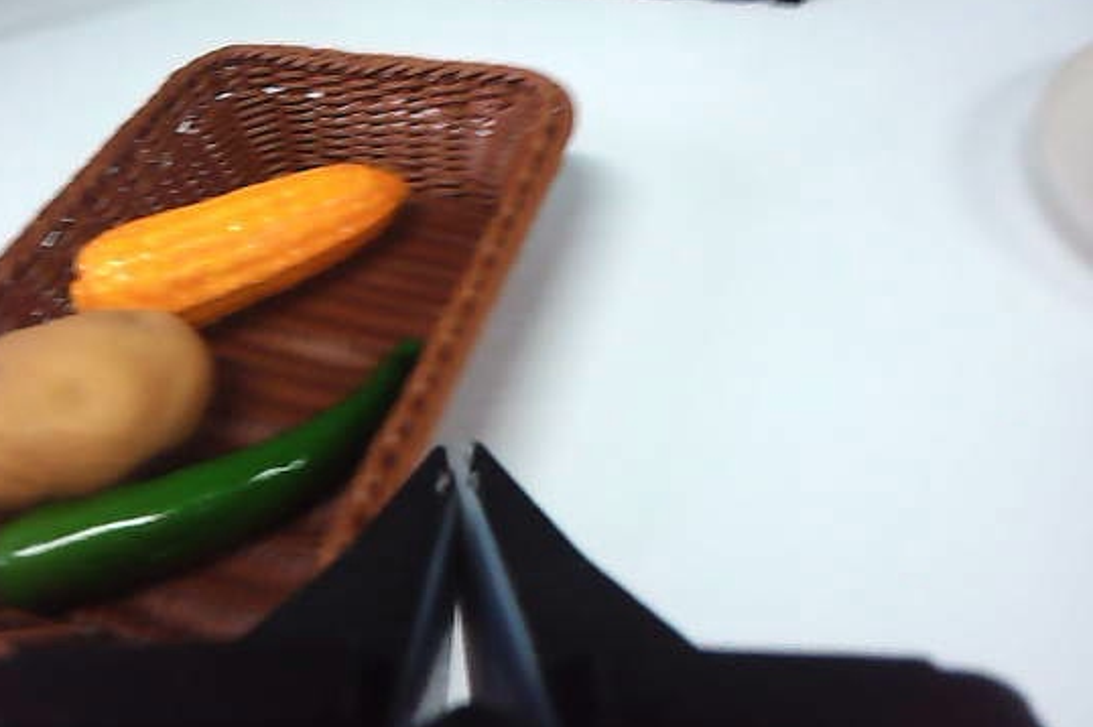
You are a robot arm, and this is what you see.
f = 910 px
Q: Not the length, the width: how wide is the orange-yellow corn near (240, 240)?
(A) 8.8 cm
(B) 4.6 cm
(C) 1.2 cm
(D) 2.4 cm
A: B
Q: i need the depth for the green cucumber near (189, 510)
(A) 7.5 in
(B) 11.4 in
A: B
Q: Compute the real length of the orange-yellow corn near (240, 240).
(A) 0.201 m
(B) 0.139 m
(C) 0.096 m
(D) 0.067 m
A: B
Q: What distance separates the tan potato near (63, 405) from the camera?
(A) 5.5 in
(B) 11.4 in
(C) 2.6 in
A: B
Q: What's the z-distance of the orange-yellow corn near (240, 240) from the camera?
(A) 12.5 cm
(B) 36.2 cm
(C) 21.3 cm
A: B
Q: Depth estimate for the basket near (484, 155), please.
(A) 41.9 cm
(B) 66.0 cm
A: A
